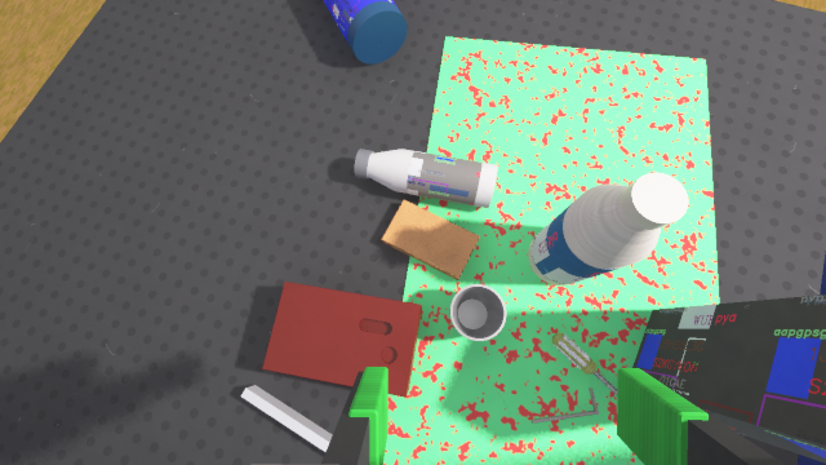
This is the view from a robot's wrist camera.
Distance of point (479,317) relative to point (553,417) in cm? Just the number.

10.7

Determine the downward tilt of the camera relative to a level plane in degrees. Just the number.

75

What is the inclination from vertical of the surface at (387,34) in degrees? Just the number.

0

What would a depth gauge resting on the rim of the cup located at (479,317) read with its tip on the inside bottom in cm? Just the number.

4.5

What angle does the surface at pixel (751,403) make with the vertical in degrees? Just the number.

0

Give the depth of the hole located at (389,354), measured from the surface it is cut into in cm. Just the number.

0.4

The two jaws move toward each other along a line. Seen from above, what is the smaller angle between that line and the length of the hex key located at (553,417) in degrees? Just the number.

8

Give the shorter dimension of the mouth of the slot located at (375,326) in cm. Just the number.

1.1

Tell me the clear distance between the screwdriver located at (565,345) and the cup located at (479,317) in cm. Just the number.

5.5

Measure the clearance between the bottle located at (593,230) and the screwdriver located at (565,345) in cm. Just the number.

4.5

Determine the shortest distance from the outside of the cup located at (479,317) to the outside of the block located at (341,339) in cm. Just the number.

2.6

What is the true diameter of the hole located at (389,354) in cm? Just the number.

1.4

